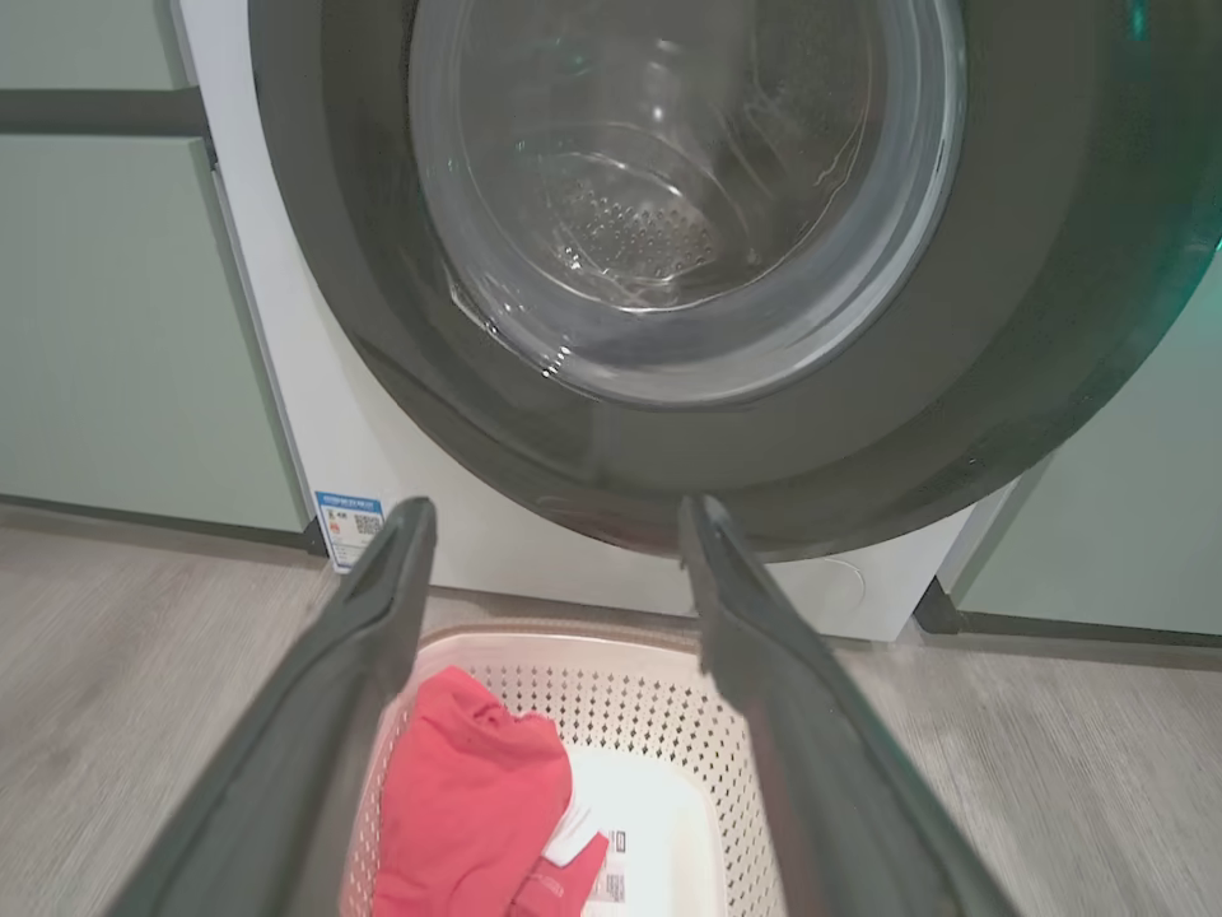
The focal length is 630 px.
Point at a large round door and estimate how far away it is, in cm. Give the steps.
Location: (1039, 317)
Opposite edges: (318, 281), (1199, 281)
Size in pixels = 1199 - 318 = 881 px
True size: about 52.4 cm
Depth = focal length * true size / size in pixels = 630 * 52.4 / 881 = 37.5 cm
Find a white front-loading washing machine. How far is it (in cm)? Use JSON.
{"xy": [288, 355], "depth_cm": 51.5}
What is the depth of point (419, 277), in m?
0.44
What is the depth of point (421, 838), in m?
0.40
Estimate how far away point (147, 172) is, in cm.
43.8
